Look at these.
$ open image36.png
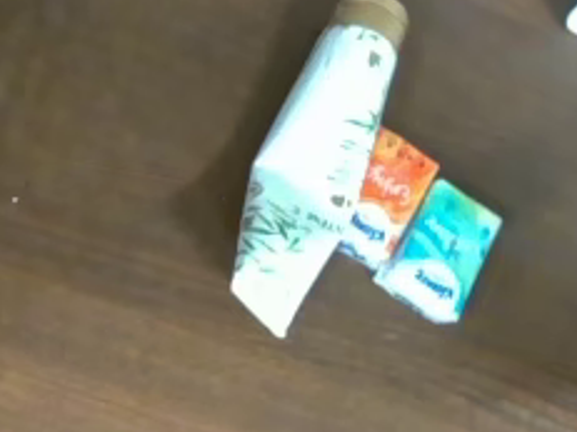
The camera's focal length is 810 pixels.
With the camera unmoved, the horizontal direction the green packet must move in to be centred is left.
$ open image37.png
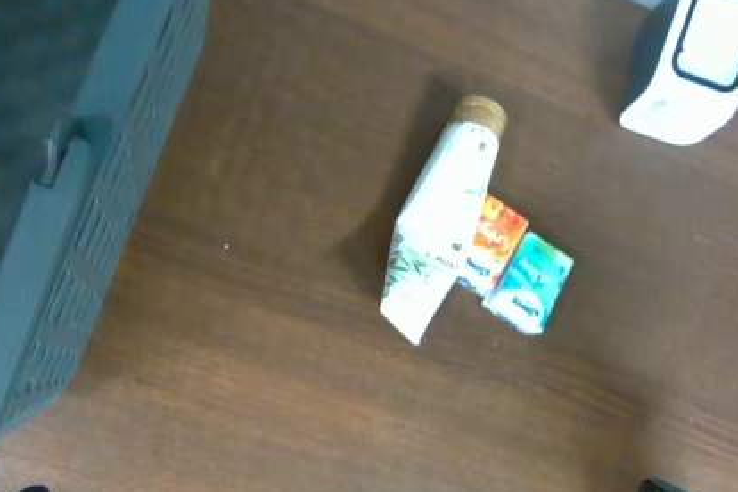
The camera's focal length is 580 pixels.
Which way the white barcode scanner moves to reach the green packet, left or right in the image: left.
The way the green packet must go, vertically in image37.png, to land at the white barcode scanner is up.
